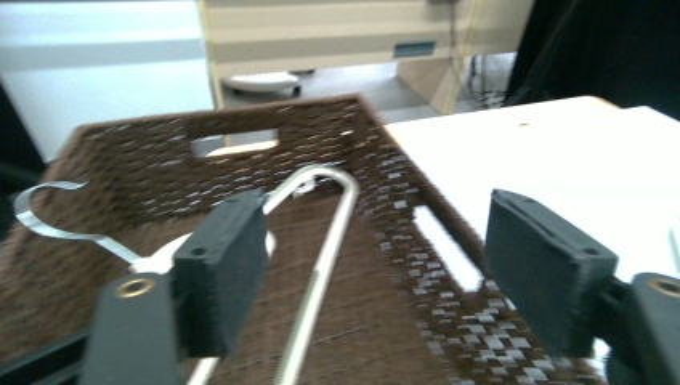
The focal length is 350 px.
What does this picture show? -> A robot gripper's dark fingers are held over a brown woven basket containing a pale bent rod and other light-coloured items, beside a white tabletop.
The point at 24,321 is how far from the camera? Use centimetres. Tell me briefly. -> Depth: 18.7 centimeters.
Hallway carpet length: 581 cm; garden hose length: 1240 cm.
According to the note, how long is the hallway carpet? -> The hallway carpet is 581 cm long.
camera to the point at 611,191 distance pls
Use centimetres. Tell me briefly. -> About 45.1 centimeters.
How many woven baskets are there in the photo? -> There is one woven basket.
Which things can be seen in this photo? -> A brown woven basket, a pale bent rod, a curled light-coloured strip, dark gripper fingers and a white tabletop are in view.
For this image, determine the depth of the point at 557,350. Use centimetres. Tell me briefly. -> Somewhere near 7.3 centimeters.
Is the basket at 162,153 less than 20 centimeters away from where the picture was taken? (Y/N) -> N
